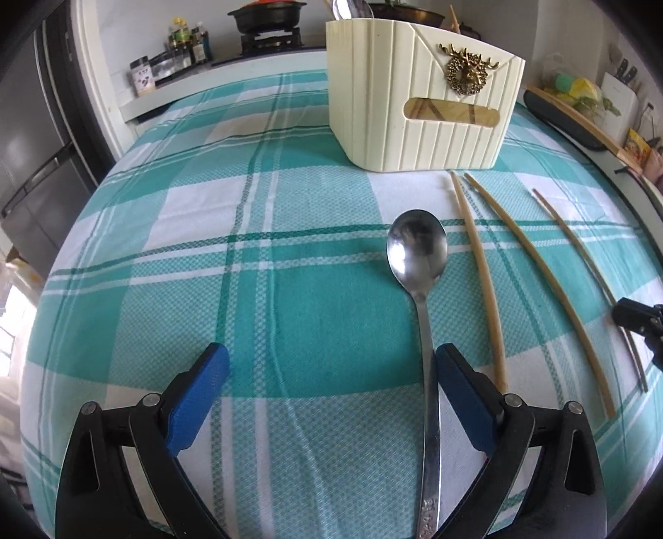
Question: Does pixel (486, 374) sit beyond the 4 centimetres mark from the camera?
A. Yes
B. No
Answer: A

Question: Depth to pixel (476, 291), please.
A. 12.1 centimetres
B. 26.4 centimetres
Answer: A

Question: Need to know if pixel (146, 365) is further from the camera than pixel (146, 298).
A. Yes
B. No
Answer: B

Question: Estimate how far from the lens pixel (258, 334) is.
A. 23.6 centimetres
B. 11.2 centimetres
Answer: B

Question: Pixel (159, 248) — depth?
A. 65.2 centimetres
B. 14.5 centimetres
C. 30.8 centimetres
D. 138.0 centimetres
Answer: B

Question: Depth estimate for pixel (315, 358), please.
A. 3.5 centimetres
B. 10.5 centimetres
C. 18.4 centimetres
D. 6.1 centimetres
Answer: B

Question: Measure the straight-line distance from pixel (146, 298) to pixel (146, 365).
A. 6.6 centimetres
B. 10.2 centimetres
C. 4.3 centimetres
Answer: C

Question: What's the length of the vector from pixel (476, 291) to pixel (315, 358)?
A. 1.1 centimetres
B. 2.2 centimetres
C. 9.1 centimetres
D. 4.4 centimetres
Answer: C

